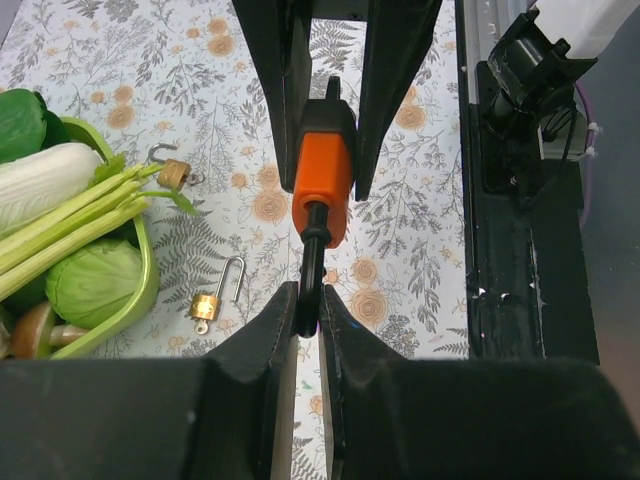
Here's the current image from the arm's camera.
Where along the depth axis is the black base rail @ (515, 229), counting from the camera?
about 0.457 metres
Where along the depth axis is the open shackle @ (215, 295), counting from the camera?
about 0.450 metres
Where along the depth axis is the surface at (276, 312), counting from the camera?
about 0.109 metres
Where along the depth axis is the surface at (343, 169), counting from the camera?
about 0.139 metres
Where along the depth axis is the surface at (289, 303), counting from the camera?
about 0.118 metres
Where along the depth axis is the surface at (147, 250), counting from the camera?
about 0.393 metres
What distance is there between the black base rail @ (515, 229) and the open shackle @ (215, 295)?
about 0.358 metres
ok so the surface at (517, 232) and the surface at (225, 117), which one is further away from the camera in this shot
the surface at (225, 117)
